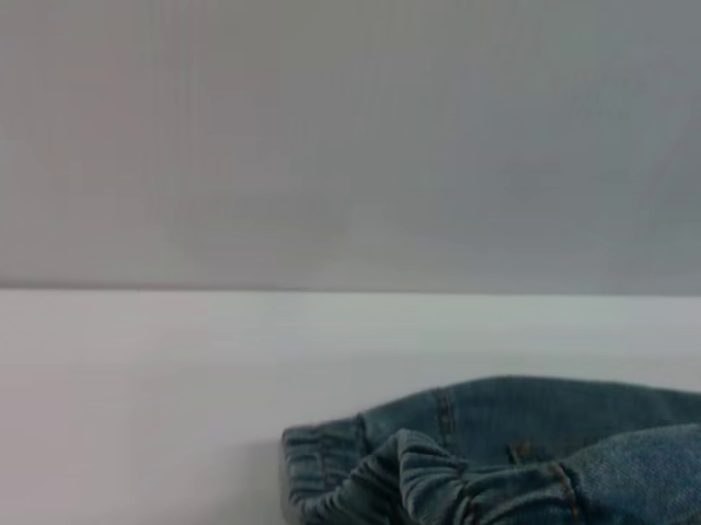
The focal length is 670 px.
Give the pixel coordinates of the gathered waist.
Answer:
(416, 481)

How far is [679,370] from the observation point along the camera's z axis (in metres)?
0.458

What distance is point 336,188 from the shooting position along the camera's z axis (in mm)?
396

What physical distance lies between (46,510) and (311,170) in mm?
220

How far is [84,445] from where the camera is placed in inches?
13.69

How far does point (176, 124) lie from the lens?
0.351 m

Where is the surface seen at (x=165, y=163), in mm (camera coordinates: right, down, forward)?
(-98, -57, 369)

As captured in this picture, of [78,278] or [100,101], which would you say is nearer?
[100,101]

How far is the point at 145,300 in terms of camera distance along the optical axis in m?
0.431

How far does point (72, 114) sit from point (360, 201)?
0.542 feet

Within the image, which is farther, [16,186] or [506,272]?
[506,272]

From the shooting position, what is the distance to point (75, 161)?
14.20 inches

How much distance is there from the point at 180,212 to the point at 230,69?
3.97 inches

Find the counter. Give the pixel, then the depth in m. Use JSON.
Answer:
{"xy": [164, 383], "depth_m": 0.382}

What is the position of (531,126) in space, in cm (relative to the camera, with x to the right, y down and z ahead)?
(10.7, -8.0, 38.2)

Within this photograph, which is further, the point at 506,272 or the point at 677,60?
the point at 506,272

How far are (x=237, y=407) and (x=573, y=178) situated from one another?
0.801 feet

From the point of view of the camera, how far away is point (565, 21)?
0.338 metres

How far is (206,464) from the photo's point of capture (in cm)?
34.6
